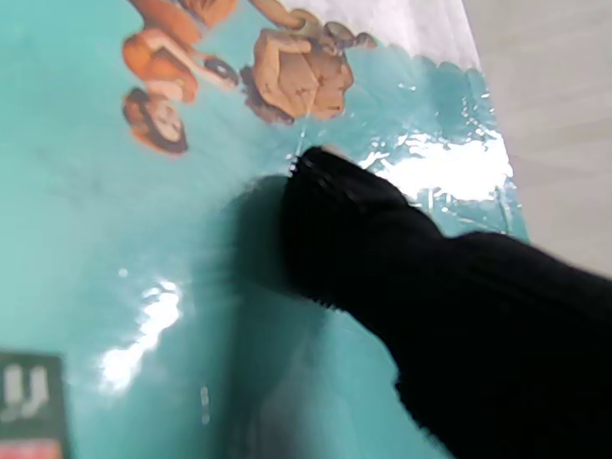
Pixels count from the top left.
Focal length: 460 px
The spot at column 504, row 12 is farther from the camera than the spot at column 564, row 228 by 0.104 m.
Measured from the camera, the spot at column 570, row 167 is 0.451 m away.
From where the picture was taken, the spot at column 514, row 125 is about 0.484 m away.
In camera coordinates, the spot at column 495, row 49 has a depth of 0.524 m.
